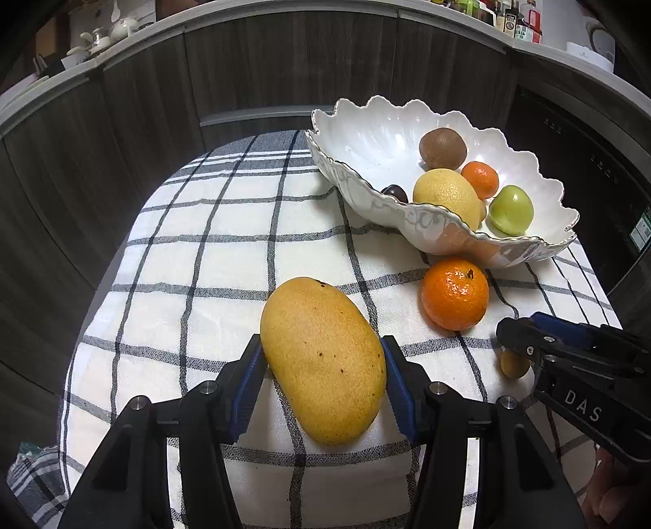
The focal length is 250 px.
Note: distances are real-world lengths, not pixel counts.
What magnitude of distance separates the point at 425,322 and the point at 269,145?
304 mm

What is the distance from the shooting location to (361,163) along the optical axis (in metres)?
0.256

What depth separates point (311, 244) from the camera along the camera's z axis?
196 mm

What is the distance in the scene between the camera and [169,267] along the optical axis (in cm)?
17.8

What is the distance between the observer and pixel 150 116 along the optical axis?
0.561m

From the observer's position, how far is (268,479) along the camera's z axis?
9.4 centimetres

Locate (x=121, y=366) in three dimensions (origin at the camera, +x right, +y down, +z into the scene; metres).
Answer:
(-0.140, 0.063, 0.124)

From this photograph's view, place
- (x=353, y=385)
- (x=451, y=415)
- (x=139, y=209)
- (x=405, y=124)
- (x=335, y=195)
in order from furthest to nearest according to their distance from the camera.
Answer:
1. (x=139, y=209)
2. (x=405, y=124)
3. (x=335, y=195)
4. (x=353, y=385)
5. (x=451, y=415)

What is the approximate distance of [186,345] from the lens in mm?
140

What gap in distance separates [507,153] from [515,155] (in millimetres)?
12

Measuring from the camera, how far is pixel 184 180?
0.868 ft

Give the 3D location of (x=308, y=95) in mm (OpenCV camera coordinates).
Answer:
(-42, -525, 584)

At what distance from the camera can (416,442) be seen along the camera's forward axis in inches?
2.42

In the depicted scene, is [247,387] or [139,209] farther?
[139,209]

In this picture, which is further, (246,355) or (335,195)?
(335,195)

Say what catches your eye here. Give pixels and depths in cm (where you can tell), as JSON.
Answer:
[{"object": "partly hidden dark fruit", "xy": [396, 192]}, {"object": "bowl", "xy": [358, 122], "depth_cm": 26.3}, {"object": "yellow mango", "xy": [324, 360], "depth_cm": 8.9}]

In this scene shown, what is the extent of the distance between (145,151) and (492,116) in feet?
4.003

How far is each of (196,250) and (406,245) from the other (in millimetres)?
175
